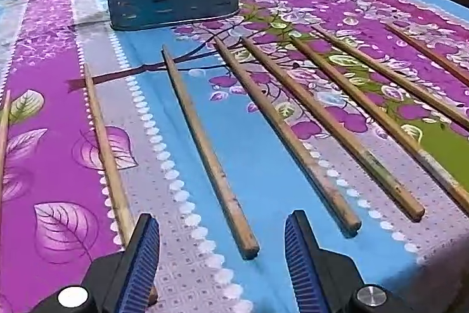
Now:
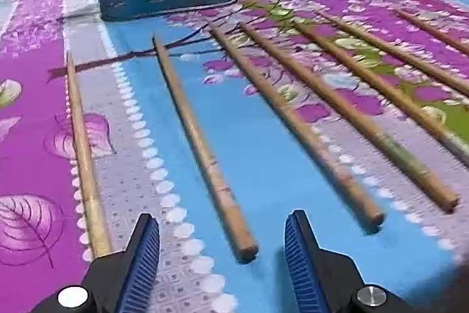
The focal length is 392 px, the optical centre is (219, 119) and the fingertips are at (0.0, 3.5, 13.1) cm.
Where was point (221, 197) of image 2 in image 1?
[229, 206]
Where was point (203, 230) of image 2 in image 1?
[214, 233]
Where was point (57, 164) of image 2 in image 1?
[87, 174]
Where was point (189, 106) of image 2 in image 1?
[198, 121]
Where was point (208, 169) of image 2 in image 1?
[218, 181]
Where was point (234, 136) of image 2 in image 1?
[240, 150]
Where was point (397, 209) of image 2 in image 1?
[373, 218]
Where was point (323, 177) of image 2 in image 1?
[313, 189]
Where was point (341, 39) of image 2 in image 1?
[335, 56]
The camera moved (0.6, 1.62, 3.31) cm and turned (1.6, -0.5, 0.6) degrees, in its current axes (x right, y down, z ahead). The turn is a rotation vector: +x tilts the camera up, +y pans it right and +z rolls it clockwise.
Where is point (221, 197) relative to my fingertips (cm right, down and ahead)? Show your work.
In image 1: (229, 206)
Lens distortion: small
Corrected for the turn = (229, 206) rotated by (-1.6, 0.5, -0.6) degrees = (233, 217)
Shift in y = 217 - 197 = 20 px
Pixels from centre = 217 - 119 = 98 px
Depth = (focal length * move down - pixels from centre * move ahead) / shift = (392 * 1.62 - 98 * 3.31) / 20 = (635.04 - 324.38) / 20 = 310.66 / 20 = 15.5 cm
Right of the camera = (x - centre x) * depth / focal length = (221 - 219) * 15.5 / 392 = 0.1 cm
Down from the camera = (y - centre y) * depth / focal length = (197 - 119) * 15.5 / 392 = 3.1 cm
From the fingertips = (right, down, depth) - fingertips = (0.1, 3.1, 15.5) - (0.0, 3.5, 13.1) = (0.1, -0.4, 2.4) cm
If I closed now, would that point be between the fingertips? no
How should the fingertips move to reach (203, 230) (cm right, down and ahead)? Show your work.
In image 1: (214, 233)
Lens distortion: small
Corrected for the turn = (214, 233) rotated by (-1.6, 0.5, -0.6) degrees = (219, 245)
Shift in x = 219 - 203 = 16 px
Pixels from centre = 219 - 219 = 0 px
Depth = (focal length * move right - pixels from centre * move ahead) / shift = (392 * 0.6 - 0 * 3.31) / 16 = (235.2 - 0) / 16 = 235.2 / 16 = 14.7 cm
Right of the camera = (x - centre x) * depth / focal length = (203 - 219) * 14.7 / 392 = -0.6 cm
Down from the camera = (y - centre y) * depth / focal length = (230 - 119) * 14.7 / 392 = 4.2 cm
From the fingertips = (right, down, depth) - fingertips = (-0.6, 4.2, 14.7) - (0.0, 3.5, 13.1) = (-0.6, 0.7, 1.6) cm
If I closed now, would that point be between the fingertips? maybe
